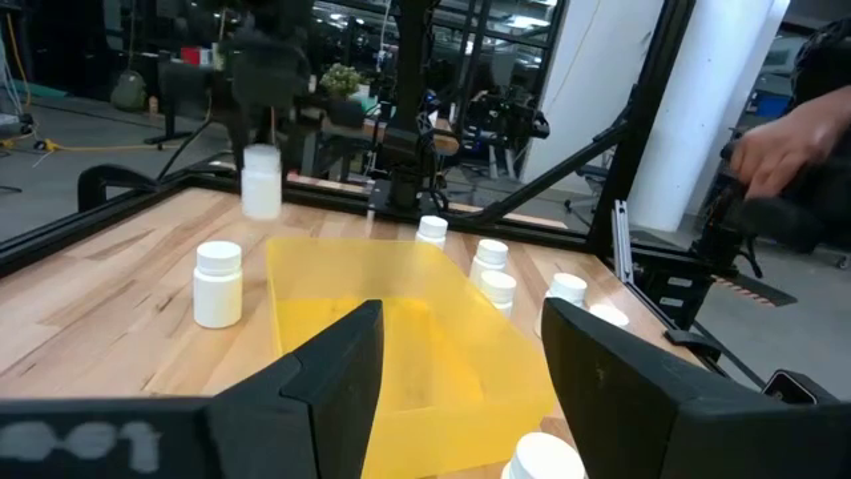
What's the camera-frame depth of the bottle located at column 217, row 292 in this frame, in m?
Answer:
Approx. 0.369 m
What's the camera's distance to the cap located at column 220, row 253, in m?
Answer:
Approx. 0.367 m
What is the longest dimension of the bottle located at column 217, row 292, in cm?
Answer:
Approx. 7.7 cm
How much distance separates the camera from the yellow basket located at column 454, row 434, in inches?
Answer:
Approx. 10.5 in
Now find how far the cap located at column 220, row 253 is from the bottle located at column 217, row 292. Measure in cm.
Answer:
Approx. 3.3 cm
